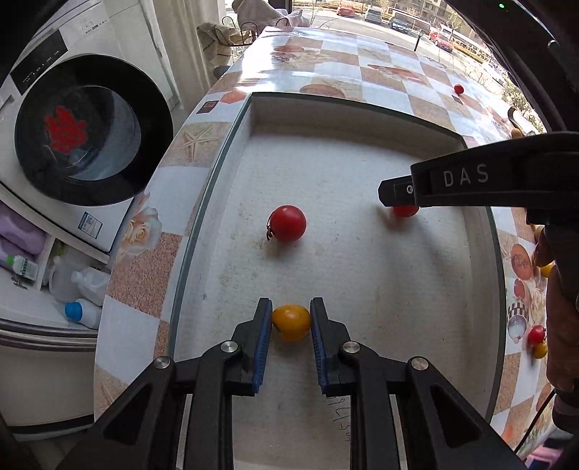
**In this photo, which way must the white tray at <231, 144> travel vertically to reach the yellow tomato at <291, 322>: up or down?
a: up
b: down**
b

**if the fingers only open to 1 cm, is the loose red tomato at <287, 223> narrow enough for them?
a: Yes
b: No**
b

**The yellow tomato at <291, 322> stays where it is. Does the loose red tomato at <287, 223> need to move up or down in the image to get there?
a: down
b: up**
a

